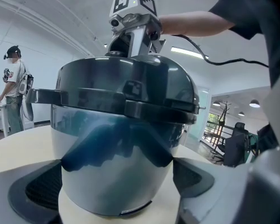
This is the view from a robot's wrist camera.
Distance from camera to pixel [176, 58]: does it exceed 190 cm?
yes
